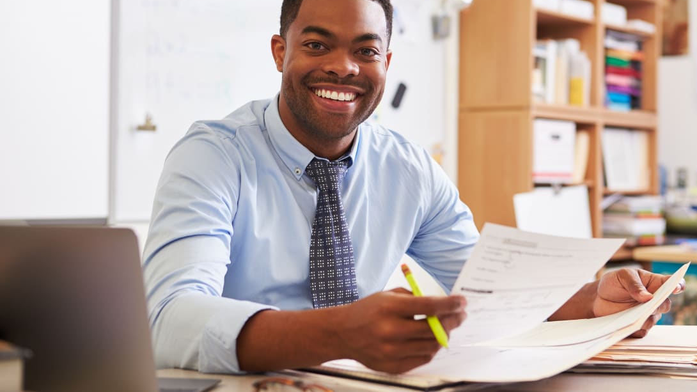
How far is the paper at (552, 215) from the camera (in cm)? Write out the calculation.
Endpoints: (514, 211), (589, 211)
Physical size ≈ 33.9 cm
Size in pixels = 589 - 514 = 75 px
Focal length ≈ 790 px
Depth = focal length · physical size / size in pixels = 790 · 33.9 / 75 = 357.1 cm
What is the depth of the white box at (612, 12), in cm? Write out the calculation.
Endpoints: (601, 14), (626, 14)
Physical size ≈ 12.9 cm
Size in pixels = 626 - 601 = 25 px
Depth = focal length · physical size / size in pixels = 790 · 12.9 / 25 = 407.6 cm
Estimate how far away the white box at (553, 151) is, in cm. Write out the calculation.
Endpoints: (554, 120), (553, 184)
Physical size ≈ 29.8 cm
Size in pixels = √((554 - 553)² + (184 - 120)²) = 64 px
Depth = focal length · physical size / size in pixels = 790 · 29.8 / 64 = 367.8 cm
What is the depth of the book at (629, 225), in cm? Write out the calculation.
Endpoints: (601, 224), (665, 228)
Physical size ≈ 32.2 cm
Size in pixels = √((665 - 601)² + (228 - 224)²) = 64 px
Depth = focal length · physical size / size in pixels = 790 · 32.2 / 64 = 397.5 cm
